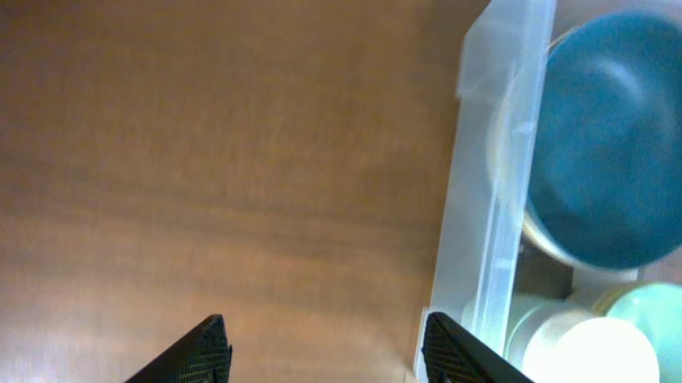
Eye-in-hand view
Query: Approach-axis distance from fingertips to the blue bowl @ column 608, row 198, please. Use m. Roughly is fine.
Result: About 0.24 metres, forward only.
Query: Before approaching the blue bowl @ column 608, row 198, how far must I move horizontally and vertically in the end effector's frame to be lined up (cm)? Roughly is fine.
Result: The gripper should go 26 centimetres right and 7 centimetres down.
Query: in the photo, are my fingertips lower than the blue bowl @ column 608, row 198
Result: Yes.
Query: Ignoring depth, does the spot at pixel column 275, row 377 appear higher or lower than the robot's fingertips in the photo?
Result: In the photo, the spot at pixel column 275, row 377 appears lower than the robot's fingertips.
